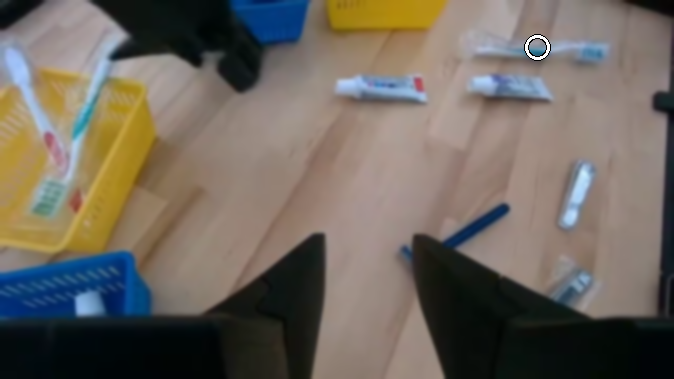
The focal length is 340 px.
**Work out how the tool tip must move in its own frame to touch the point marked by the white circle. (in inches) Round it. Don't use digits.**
Nine inches right / three inches up / fourteen inches forward.

